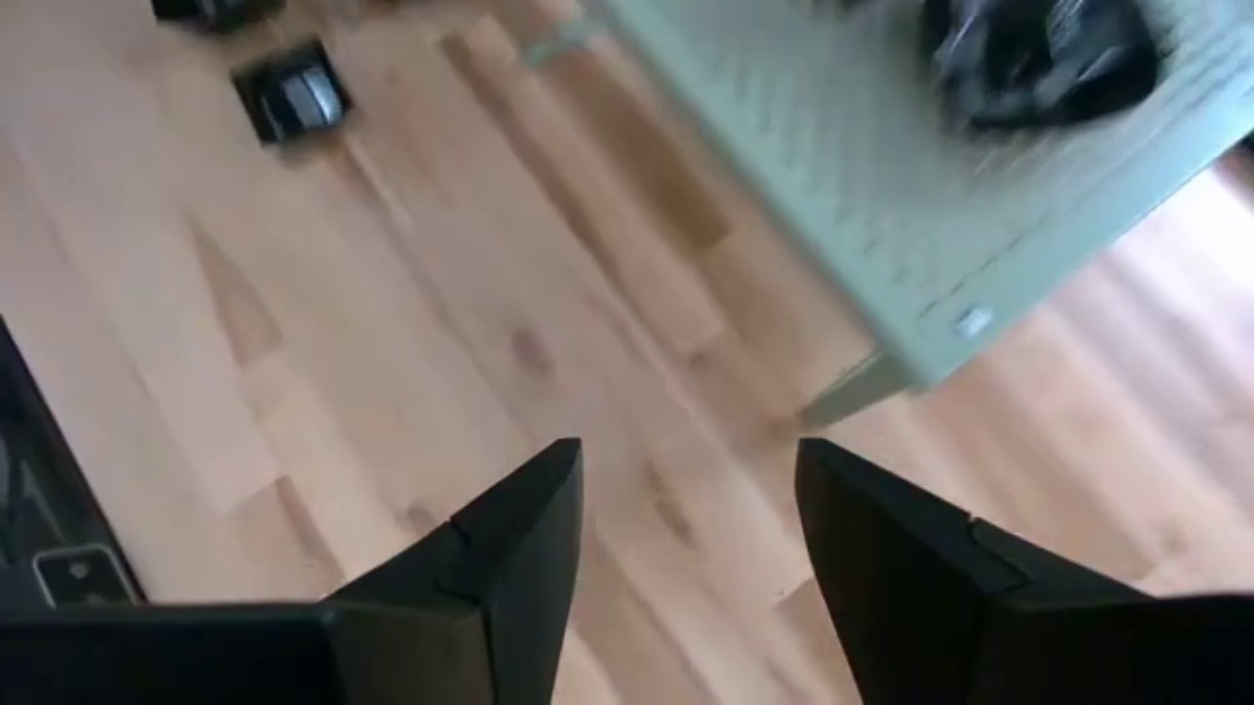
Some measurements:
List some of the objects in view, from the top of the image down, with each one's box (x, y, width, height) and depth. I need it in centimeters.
black plastic object: [923, 0, 239, 129]; 23.1 cm
light green metal shelf: [588, 0, 666, 386]; 24.3 cm
black plastic object: [231, 39, 122, 106]; 40.4 cm

